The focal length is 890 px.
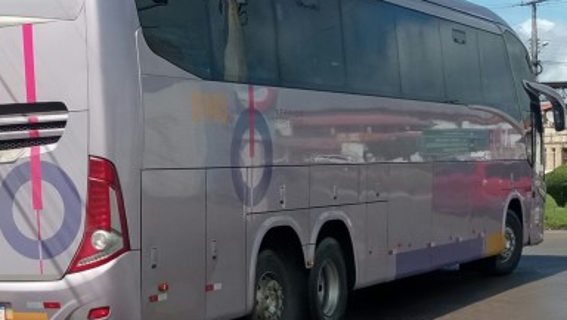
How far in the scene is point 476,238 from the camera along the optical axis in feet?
43.1

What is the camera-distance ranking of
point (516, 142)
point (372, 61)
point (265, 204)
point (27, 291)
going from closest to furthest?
point (27, 291), point (265, 204), point (372, 61), point (516, 142)

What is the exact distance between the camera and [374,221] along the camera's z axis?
1020 centimetres

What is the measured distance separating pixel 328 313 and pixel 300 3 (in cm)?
323

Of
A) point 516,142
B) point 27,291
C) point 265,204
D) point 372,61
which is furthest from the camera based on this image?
point 516,142

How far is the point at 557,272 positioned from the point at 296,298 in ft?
25.6

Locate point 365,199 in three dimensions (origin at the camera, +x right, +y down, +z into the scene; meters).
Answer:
(0.91, 0.44, 10.04)

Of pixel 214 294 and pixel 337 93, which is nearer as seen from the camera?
pixel 214 294

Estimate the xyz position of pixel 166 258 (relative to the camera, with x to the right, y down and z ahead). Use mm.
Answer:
(-915, 772, 6941)

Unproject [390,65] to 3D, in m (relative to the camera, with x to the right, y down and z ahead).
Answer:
(1.26, -1.12, 10.68)

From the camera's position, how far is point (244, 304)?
7823mm

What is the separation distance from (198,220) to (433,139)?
5.22 metres

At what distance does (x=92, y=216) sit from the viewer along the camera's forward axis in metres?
6.55

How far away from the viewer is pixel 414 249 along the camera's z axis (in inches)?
441

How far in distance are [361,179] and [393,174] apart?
2.83 feet

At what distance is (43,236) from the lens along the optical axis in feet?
22.0

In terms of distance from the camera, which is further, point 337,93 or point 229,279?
point 337,93

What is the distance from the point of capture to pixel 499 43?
1435cm

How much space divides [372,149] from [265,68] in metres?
2.34

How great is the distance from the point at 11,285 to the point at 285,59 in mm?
3440

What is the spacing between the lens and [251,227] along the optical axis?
7980 mm

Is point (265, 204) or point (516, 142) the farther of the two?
point (516, 142)

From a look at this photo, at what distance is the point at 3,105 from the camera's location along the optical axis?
684 cm
